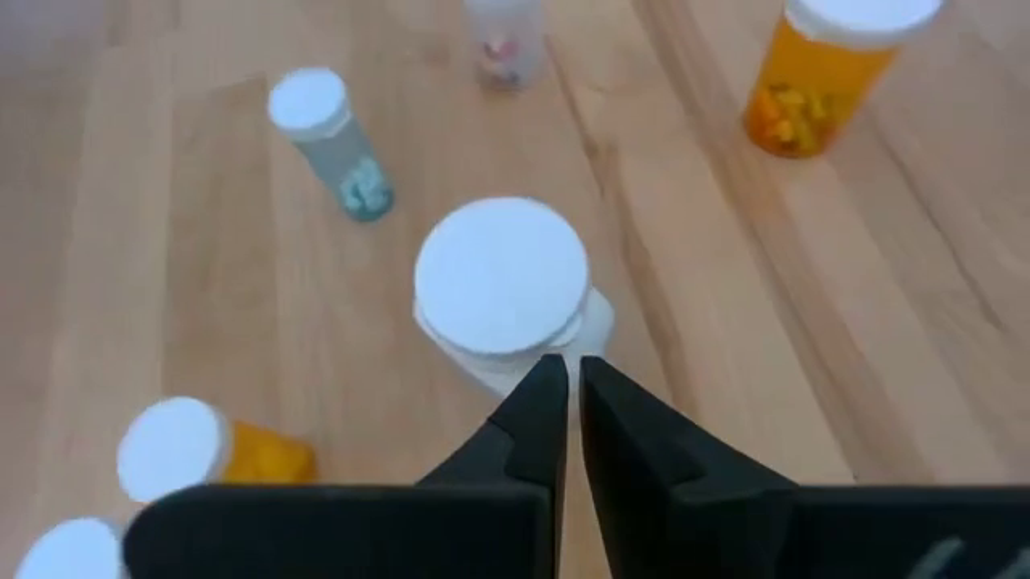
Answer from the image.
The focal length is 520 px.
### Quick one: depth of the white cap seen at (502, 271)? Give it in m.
0.115 m from the camera.

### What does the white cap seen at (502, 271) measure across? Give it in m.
0.038 m wide.

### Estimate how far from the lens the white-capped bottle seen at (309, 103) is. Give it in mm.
Depth: 169 mm.

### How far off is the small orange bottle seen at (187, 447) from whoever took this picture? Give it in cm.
Roughly 12.7 cm.

